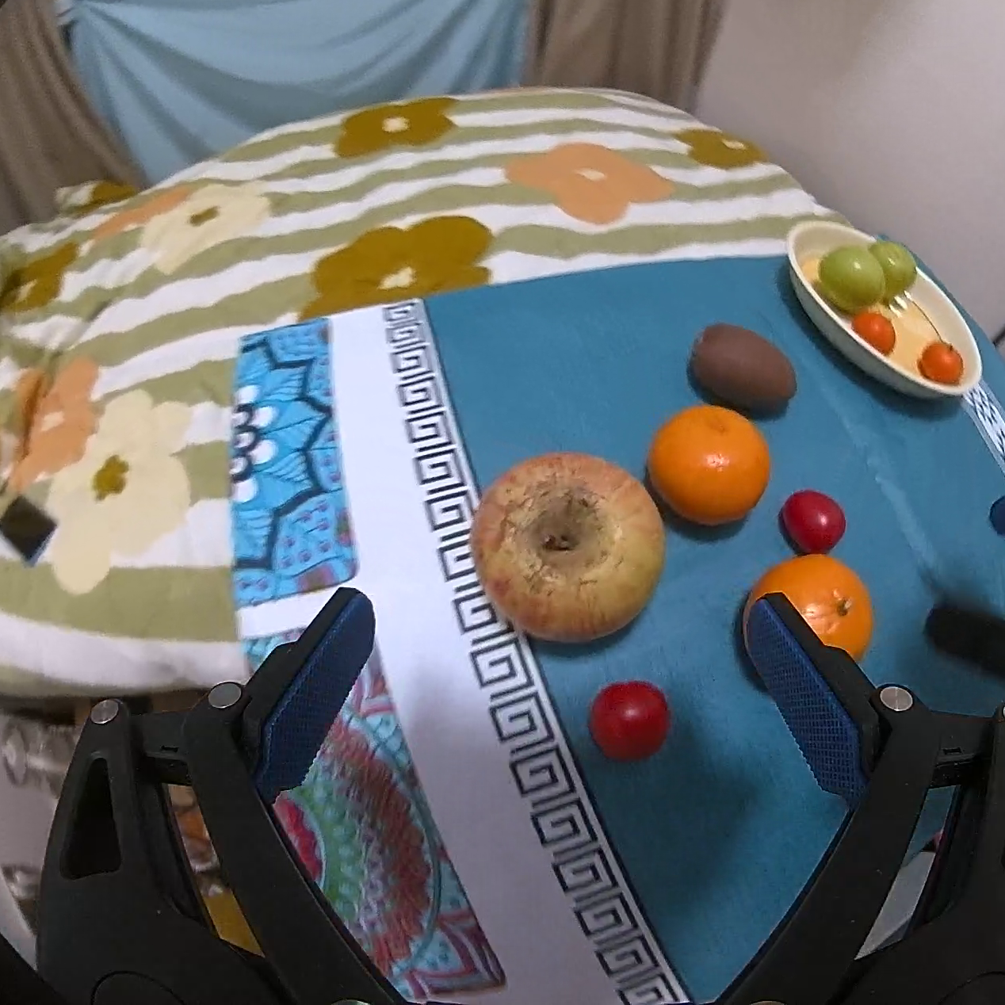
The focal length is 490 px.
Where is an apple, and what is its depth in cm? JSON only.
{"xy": [567, 534], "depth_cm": 16.4}
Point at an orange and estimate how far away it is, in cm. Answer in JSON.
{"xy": [708, 459], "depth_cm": 20.5}
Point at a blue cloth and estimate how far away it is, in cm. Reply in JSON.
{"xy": [717, 827], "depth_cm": 15.8}
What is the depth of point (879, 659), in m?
0.201
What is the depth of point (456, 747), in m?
0.171
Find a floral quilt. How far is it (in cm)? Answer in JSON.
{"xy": [502, 180], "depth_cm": 71.7}
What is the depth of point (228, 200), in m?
0.652
